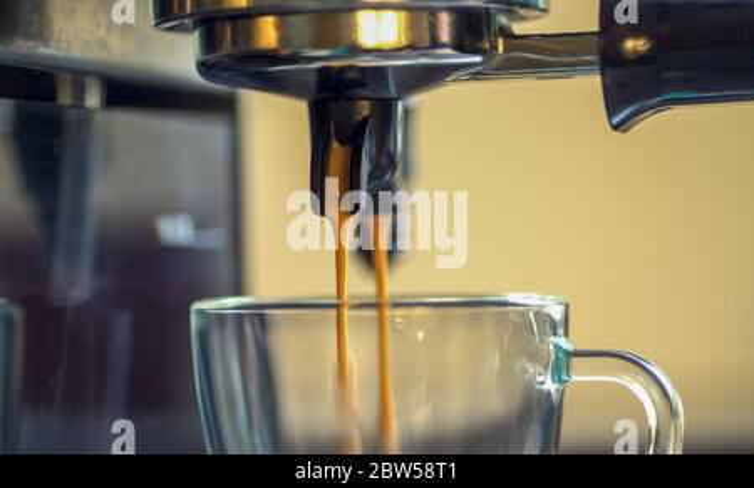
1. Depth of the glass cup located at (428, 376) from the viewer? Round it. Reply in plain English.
Around 0.51 m.
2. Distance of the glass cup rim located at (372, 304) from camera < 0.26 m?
no
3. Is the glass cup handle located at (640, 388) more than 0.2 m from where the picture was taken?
yes
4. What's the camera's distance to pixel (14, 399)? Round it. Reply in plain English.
0.57 m, roughly.
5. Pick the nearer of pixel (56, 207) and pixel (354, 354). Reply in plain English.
The closer one is pixel (354, 354).
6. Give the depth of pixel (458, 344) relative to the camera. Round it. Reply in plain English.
Its depth is about 0.51 m.
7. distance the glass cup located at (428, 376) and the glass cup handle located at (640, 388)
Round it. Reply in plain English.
Just about 0.05 m.
